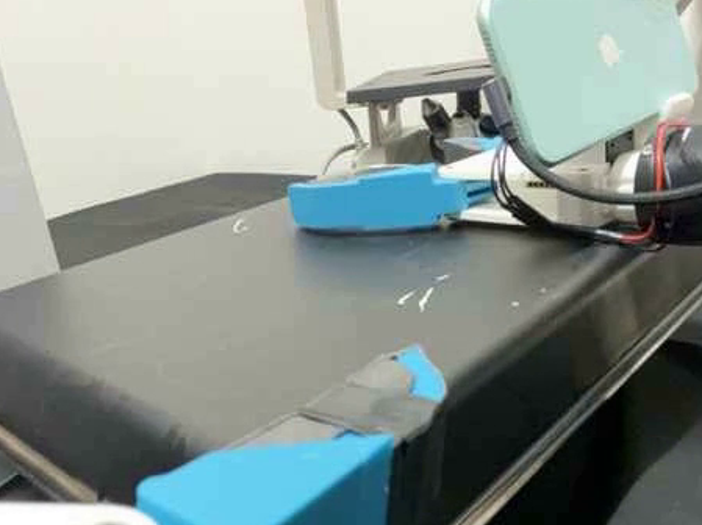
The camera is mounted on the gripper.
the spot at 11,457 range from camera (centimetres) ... 28.2
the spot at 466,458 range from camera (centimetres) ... 20.7
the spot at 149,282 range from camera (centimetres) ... 33.2
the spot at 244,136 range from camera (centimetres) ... 126.4
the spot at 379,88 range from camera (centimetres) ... 64.2
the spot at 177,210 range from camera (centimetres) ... 103.9
